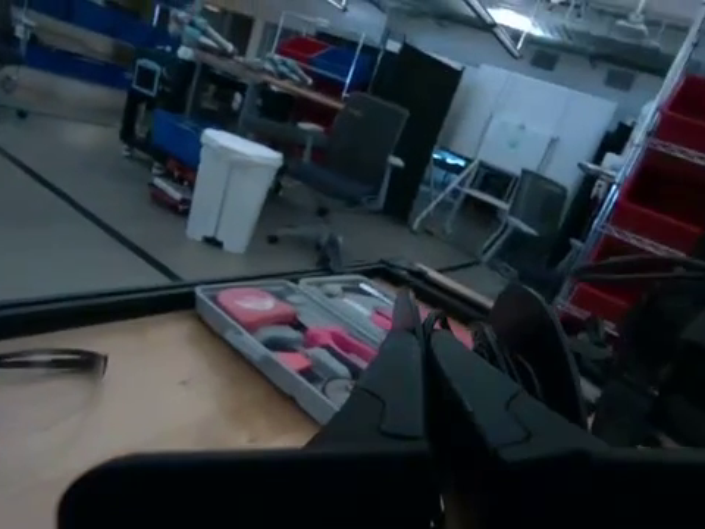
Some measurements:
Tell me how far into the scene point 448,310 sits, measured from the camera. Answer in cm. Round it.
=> 67
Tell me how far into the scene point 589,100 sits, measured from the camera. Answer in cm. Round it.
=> 395
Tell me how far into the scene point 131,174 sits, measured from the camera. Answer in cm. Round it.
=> 356
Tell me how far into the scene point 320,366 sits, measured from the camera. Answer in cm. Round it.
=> 39
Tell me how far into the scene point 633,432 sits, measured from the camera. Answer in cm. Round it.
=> 28
